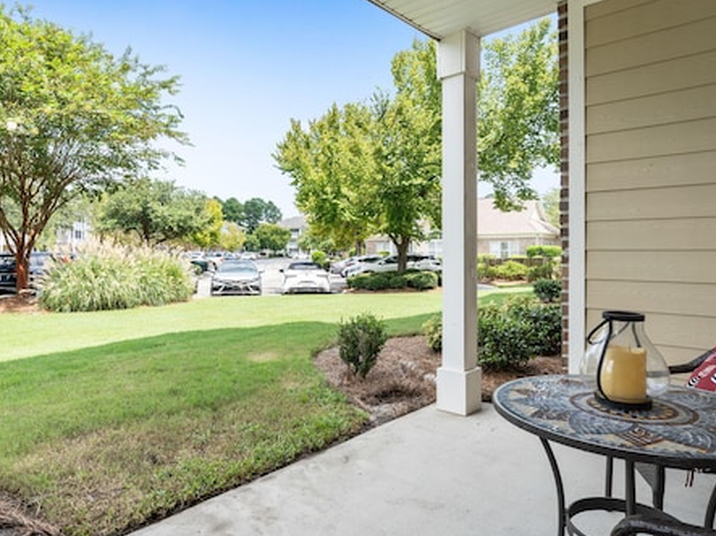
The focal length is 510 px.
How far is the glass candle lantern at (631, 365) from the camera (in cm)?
152.6
